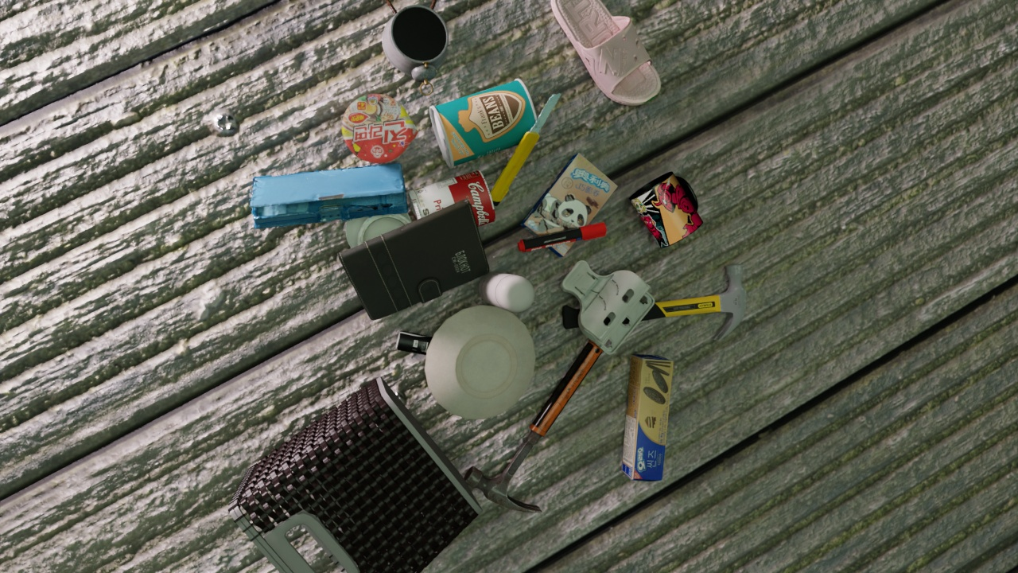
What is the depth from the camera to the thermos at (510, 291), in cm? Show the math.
Opposite edges: (480, 281), (534, 300)
Actual span parallel to the image plane ≈ 8.6 cm
Apparent span = √((534 - 480)² + (300 - 281)²) = 57 px
Focal length ≈ 730 px
Distance from the camera = focal length · actual span / apparent span = 730 · 8.6 / 57 = 110.1 cm
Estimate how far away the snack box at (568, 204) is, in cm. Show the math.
Opposite edges: (606, 175), (549, 248)
Actual span parallel to the image plane ≈ 15.3 cm
Apparent span = √((606 - 549)² + (248 - 175)²) = 93 px
Distance from the camera = focal length · actual span / apparent span = 730 · 15.3 / 93 = 120.1 cm
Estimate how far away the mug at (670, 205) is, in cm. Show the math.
Opposite edges: (651, 181), (687, 236)
Actual span parallel to the image plane ≈ 11.0 cm
Apparent span = √((687 - 651)² + (236 - 181)²) = 66 px
Distance from the camera = focal length · actual span / apparent span = 730 · 11.0 / 66 = 121.7 cm
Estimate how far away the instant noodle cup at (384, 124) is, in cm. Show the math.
Opposite edges: (341, 130), (417, 130)
Actual span parallel to the image plane ≈ 11.7 cm
Apparent span = 417 - 341 = 76 px
Distance from the camera = focal length · actual span / apparent span = 730 · 11.7 / 76 = 112.4 cm
